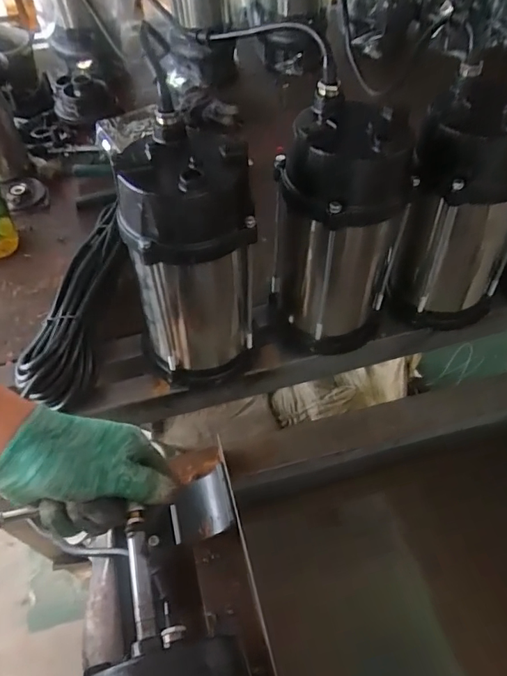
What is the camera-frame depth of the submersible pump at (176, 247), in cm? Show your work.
Edge pixels: (173, 113), (203, 382)
Physical size across the line of sight ≈ 27.8 cm
Size in pixels = sqrt((203 - 173)^2 + (382 - 113)^2) = 271 px
Focal length ≈ 480 px
Depth = focal length * physical size / size in pixels = 480 * 27.8 / 271 = 49.2 cm
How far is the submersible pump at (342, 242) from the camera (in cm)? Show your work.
Edge pixels: (345, 101), (339, 353)
Physical size across the line of sight ≈ 27.4 cm
Size in pixels = sqrt((345 - 339)^2 + (353 - 101)^2) = 252 px
Depth = focal length * physical size / size in pixels = 480 * 27.4 / 252 = 52.2 cm
